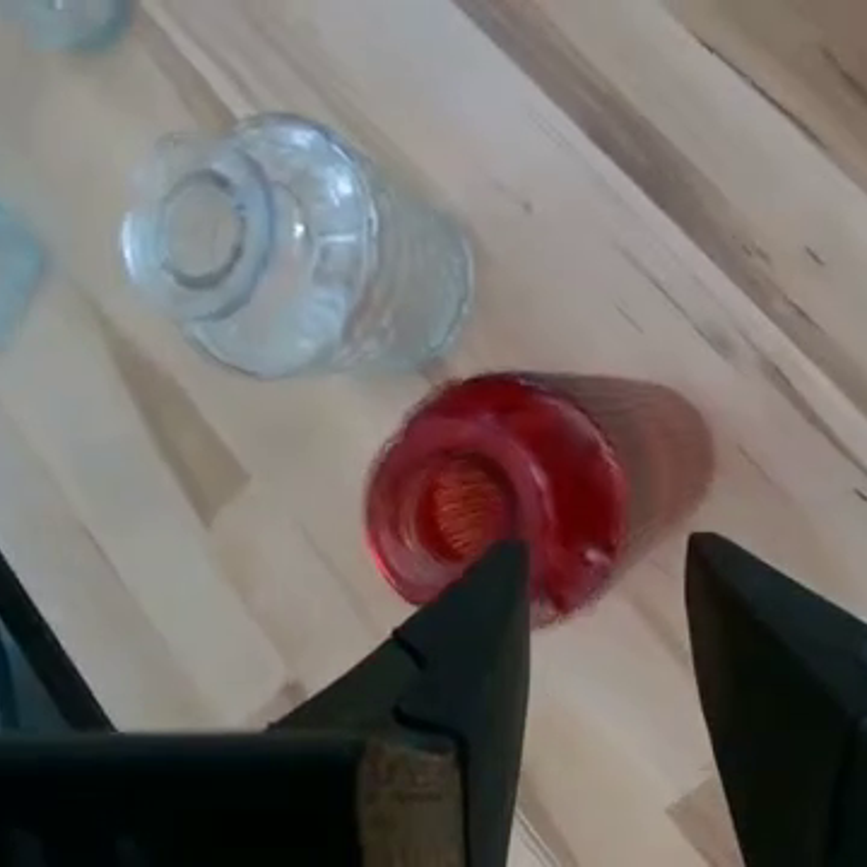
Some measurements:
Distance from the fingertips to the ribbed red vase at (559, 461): 3.3 centimeters.
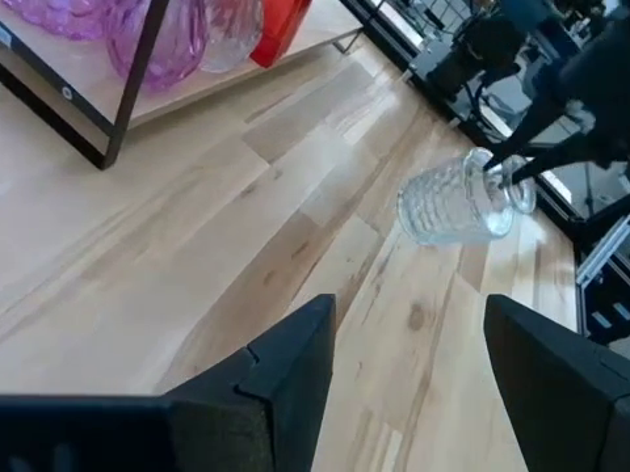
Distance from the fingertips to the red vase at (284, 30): 34.1 centimeters.
